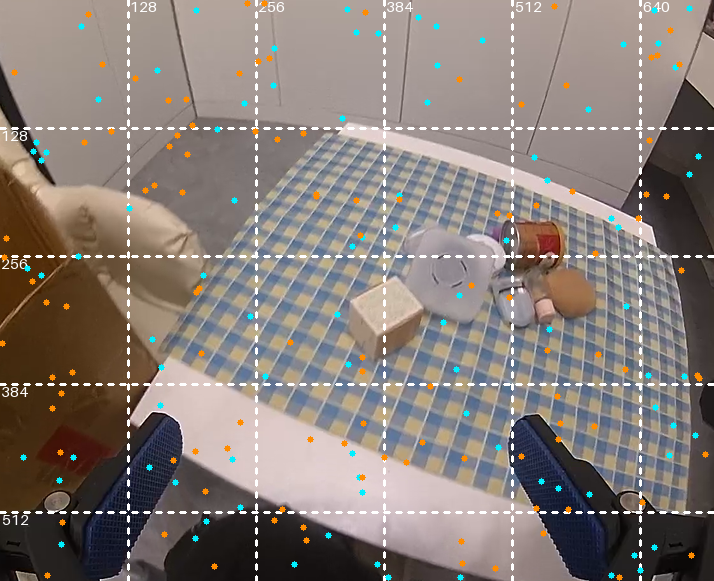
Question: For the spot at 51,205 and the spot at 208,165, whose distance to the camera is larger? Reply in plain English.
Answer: Probably the spot at 208,165.

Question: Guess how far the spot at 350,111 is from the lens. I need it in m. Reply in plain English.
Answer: 1.309 m from the camera.

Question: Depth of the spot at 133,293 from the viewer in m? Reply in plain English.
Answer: Roughly 0.436 m from the viewpoint.

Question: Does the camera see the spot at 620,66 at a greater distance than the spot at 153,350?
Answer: yes

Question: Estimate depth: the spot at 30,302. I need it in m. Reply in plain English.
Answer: 0.179 m or so.

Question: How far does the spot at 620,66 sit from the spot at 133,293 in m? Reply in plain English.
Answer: 1.347 m

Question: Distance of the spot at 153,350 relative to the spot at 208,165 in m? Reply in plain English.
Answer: Somewhere around 1.048 m.

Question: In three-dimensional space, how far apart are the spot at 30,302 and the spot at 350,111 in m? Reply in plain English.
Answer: About 1.316 m apart.

